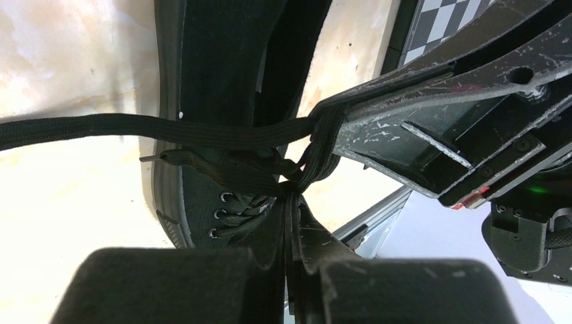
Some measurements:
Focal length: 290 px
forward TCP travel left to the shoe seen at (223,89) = 38 mm
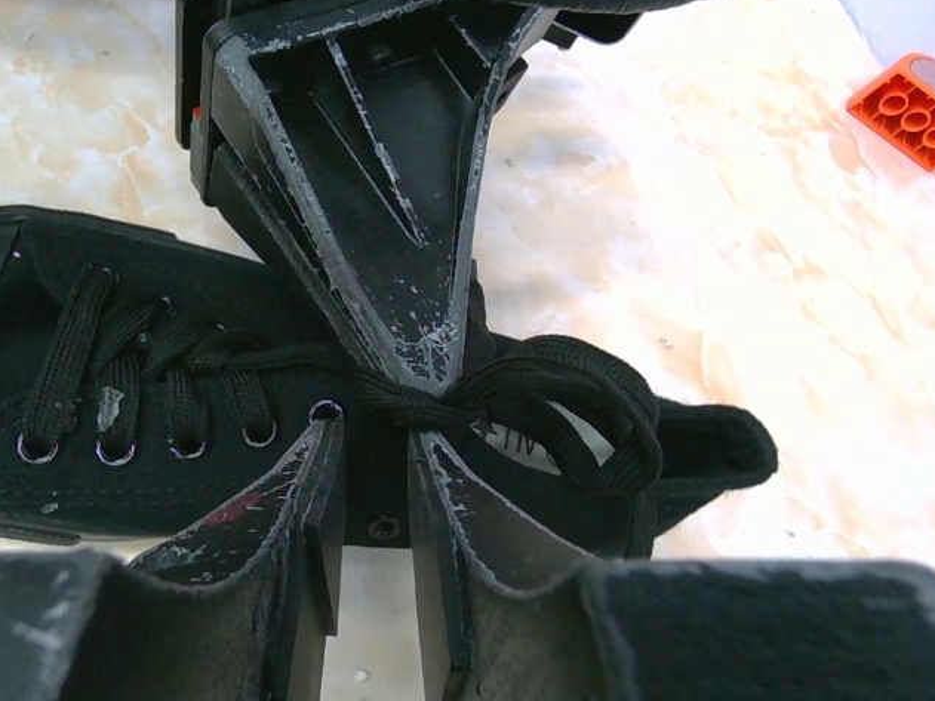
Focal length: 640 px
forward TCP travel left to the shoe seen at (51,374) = 9 mm
